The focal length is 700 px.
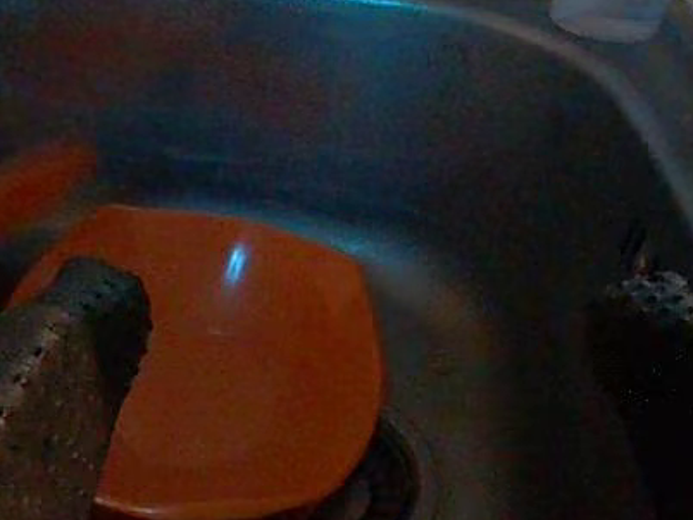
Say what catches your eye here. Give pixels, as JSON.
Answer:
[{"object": "larger dish", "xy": [231, 359]}]

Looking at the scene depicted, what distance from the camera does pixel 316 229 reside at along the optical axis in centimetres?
45.5

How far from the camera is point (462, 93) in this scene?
0.38 metres

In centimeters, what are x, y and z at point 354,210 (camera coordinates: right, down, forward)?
(0.4, -3.2, 44.6)

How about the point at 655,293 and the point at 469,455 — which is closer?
the point at 655,293

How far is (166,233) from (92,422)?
32.8cm

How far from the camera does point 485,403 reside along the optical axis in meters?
0.39

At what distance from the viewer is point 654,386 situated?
0.09m

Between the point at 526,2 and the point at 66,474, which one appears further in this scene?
the point at 526,2

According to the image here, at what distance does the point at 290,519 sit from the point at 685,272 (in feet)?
0.71

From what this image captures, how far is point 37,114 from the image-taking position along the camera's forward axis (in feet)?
1.40

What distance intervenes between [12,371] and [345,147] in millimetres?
364

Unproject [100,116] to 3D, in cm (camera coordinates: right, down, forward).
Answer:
(-15.5, -9.1, 42.5)

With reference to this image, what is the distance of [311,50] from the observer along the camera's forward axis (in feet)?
1.28

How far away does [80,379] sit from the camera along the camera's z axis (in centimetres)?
7.9

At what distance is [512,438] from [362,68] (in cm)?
21.5

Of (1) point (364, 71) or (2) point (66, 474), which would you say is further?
(1) point (364, 71)

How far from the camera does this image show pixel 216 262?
398 mm
